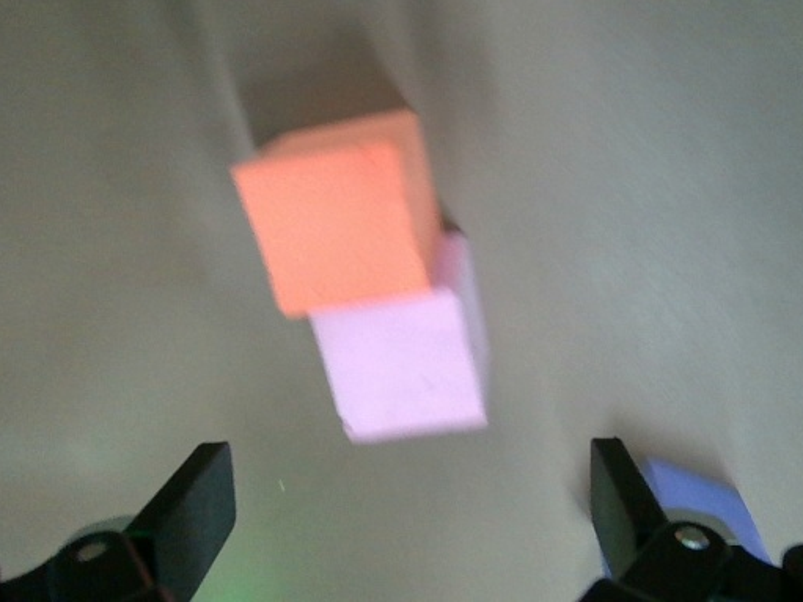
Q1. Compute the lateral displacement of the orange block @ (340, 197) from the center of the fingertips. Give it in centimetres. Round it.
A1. Left 3 centimetres.

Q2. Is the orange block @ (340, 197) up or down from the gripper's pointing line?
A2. Up.

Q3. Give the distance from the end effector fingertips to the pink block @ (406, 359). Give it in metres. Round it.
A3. 0.08 metres.

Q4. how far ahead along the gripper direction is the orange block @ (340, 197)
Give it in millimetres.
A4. 60 millimetres.

